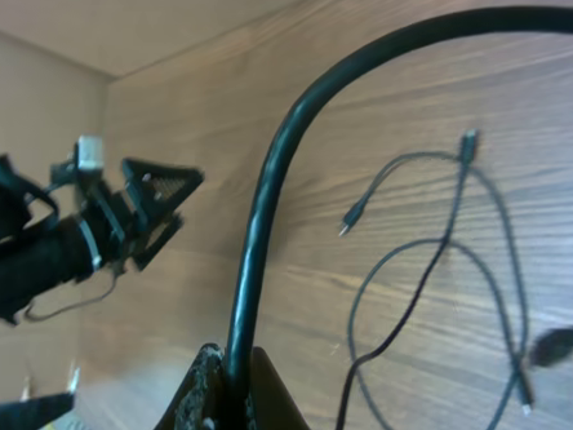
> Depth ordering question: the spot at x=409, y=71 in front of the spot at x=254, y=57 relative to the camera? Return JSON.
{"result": true}
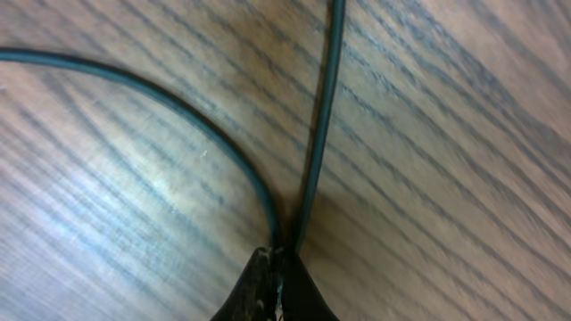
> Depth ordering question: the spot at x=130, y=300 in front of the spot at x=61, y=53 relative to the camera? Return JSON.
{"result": false}
